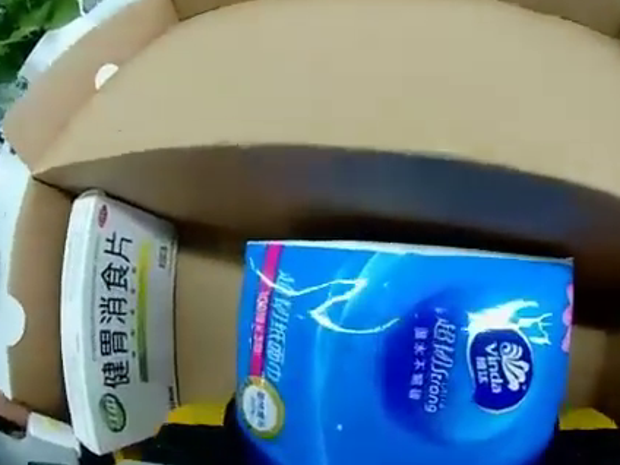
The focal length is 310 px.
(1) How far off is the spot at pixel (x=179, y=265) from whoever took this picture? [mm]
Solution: 167 mm
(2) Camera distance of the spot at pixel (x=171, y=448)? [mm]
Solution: 66 mm
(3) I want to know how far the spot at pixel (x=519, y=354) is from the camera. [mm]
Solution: 50 mm
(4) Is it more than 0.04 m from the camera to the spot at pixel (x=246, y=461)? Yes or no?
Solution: yes
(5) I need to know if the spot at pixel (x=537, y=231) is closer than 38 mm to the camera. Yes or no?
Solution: no
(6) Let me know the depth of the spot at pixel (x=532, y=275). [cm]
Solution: 5.4 cm
